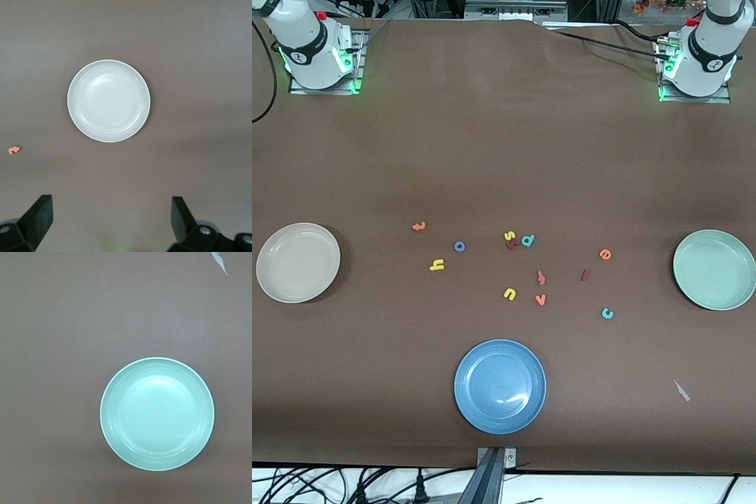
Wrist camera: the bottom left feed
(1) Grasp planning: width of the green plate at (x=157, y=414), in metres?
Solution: About 0.198 m.
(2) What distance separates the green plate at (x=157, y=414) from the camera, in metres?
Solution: About 0.565 m.
